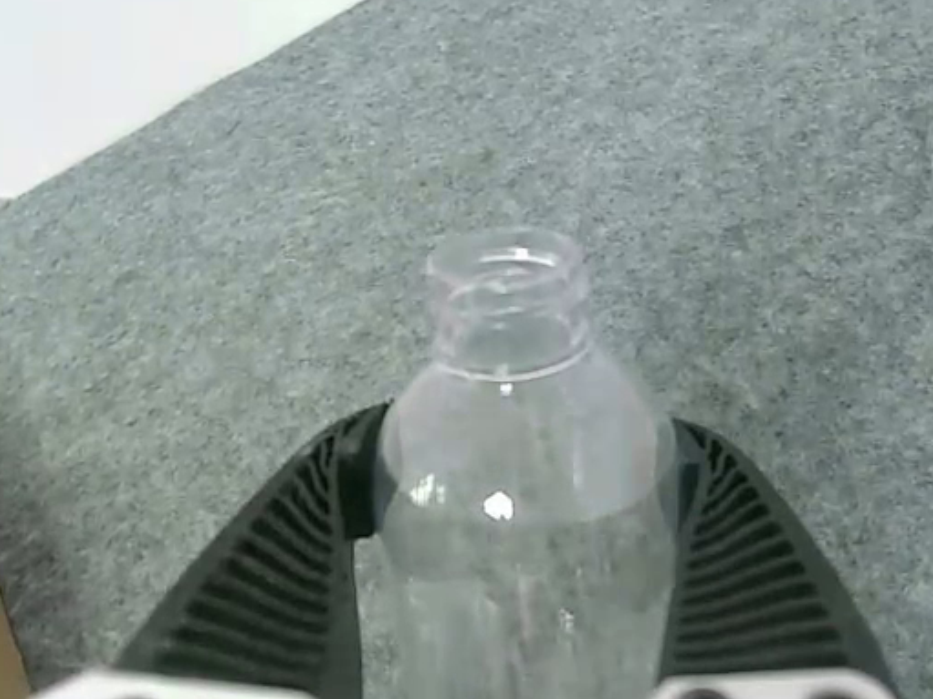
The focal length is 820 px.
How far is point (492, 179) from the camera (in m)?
0.333
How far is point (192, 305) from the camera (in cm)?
34.1
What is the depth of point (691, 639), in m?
0.088
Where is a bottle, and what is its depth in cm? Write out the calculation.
Location: (526, 462)
Opposite edges: (377, 479), (674, 479)
Size in pixels = 674 - 377 = 297 px
Real size ≈ 4.3 cm
Depth = focal length · real size / size in pixels = 820 · 4.3 / 297 = 11.9 cm
